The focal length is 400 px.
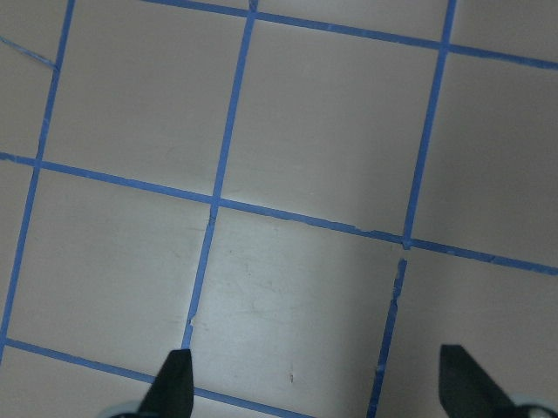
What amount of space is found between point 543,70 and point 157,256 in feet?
1.714

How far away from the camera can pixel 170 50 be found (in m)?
0.516

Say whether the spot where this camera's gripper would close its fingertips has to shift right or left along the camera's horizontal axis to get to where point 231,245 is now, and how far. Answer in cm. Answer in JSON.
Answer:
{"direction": "left", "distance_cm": 7.5}

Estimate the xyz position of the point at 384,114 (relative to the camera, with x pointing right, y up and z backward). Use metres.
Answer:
(0.125, 0.117, -0.493)

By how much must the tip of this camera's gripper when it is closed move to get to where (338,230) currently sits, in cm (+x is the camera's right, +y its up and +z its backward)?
(5.8, 3.3, -33.6)

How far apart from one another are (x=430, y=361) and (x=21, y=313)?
20.56 inches

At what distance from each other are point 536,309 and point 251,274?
34.2 cm

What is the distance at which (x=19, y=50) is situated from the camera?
52.9cm

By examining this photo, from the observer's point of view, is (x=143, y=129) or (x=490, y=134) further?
(x=143, y=129)

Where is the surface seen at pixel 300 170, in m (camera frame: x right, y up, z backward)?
(0.023, 0.050, -0.501)

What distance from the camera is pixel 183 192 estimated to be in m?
0.512

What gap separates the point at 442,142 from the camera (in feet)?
1.600

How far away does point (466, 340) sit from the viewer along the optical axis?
0.482m

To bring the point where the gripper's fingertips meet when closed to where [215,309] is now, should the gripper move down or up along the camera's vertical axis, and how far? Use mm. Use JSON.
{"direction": "down", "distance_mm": 67}

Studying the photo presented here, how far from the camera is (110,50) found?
0.522 meters

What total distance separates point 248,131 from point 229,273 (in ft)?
0.589

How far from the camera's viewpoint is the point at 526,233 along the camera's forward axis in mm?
478

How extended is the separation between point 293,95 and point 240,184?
129mm

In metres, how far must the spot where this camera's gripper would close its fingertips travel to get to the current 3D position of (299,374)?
0.367

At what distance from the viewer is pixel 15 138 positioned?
20.87 inches

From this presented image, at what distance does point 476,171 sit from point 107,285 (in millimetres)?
479

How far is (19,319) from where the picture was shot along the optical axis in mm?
527

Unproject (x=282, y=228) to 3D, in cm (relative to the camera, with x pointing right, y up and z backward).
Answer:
(0.2, -2.2, -50.2)

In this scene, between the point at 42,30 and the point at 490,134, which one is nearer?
the point at 490,134
